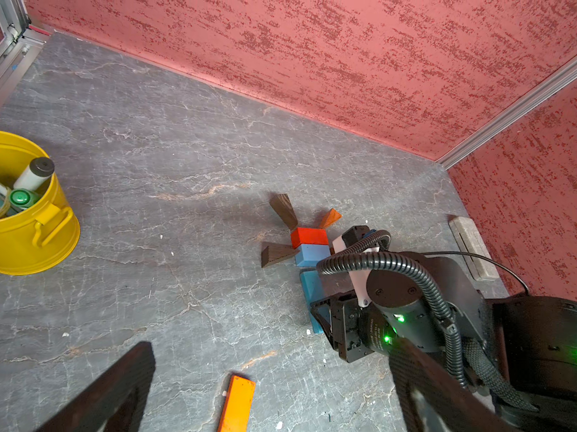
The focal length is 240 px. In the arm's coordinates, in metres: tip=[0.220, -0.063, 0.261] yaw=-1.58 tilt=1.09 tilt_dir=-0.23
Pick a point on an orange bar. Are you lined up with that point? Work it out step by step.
Orange bar: at (242, 387)
Where the gripper would land if lowered straight down: (188, 371)
Error right in the image ≈ 0.063 m
Error up in the image ≈ -0.014 m
Image right, in the arm's axes = (cos(yaw), sin(yaw)) = (cos(-1.58), sin(-1.58)) = (-0.009, -1.000)
Image up, in the arm's axes = (-sin(yaw), cos(yaw)) = (1.000, -0.009)
Move = error right × image right + error up × image up = 0.063 × (-0.009, -1.000) + (-0.014) × (1.000, -0.009) = (-0.015, -0.063) m
Target = tip + move = (0.220, -0.063) + (-0.015, -0.063) = (0.205, -0.126) m
Length of the move = √((-0.015)² + (-0.063)²) = 0.065 m
Lined up (within 0.02 m)? 0.065 ≥ 0.02, so no
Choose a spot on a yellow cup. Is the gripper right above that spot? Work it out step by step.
Yellow cup: at (21, 243)
Where the gripper would land if lowered straight down: (188, 371)
Error right in the image ≈ -0.178 m
Error up in the image ≈ 0.091 m
Image right, in the arm's axes = (cos(yaw), sin(yaw)) = (cos(-1.58), sin(-1.58)) = (-0.009, -1.000)
Image up, in the arm's axes = (-sin(yaw), cos(yaw)) = (1.000, -0.009)
Move = error right × image right + error up × image up = -0.178 × (-0.009, -1.000) + 0.091 × (1.000, -0.009) = (0.093, 0.177) m
Target = tip + move = (0.220, -0.063) + (0.093, 0.177) = (0.313, 0.114) m
Length of the move = √(0.093² + 0.177²) = 0.200 m
Lined up (within 0.02 m)? 0.200 ≥ 0.02, so no
